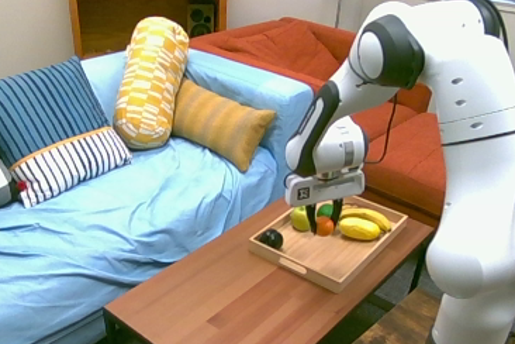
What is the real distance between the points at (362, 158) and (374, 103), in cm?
19.4
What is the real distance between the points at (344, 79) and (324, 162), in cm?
20.3
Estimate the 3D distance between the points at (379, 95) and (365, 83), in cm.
3.5
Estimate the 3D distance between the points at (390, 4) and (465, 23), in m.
0.15
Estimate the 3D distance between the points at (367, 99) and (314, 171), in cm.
21.3
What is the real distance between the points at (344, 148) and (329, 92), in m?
0.17
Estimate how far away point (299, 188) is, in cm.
134.1
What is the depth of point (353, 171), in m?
1.34
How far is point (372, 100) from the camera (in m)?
1.01
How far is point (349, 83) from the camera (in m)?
1.01
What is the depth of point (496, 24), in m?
0.82
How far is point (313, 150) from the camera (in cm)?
114.0
